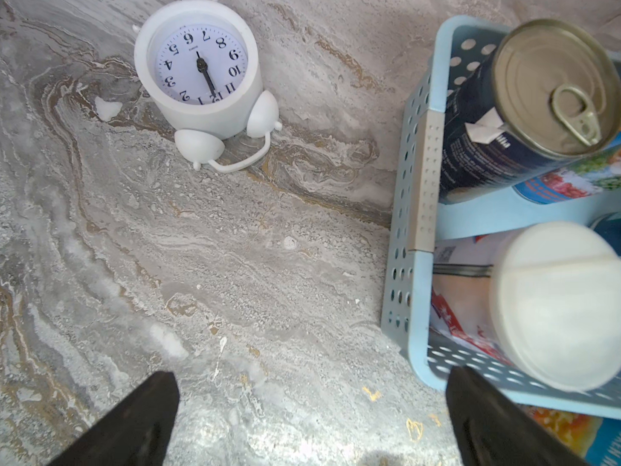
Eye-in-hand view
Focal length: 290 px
1. Would you say the white-lidded can located at <534, 298> is left or right of the gripper?
Right.
2. Would you say the white alarm clock located at <195, 45> is left or right of the gripper?
Left.
3. how far do the fingers have to go forward to get to the white alarm clock located at <195, 45>
(in millimetres) A rough figure will do.
Approximately 187 mm.
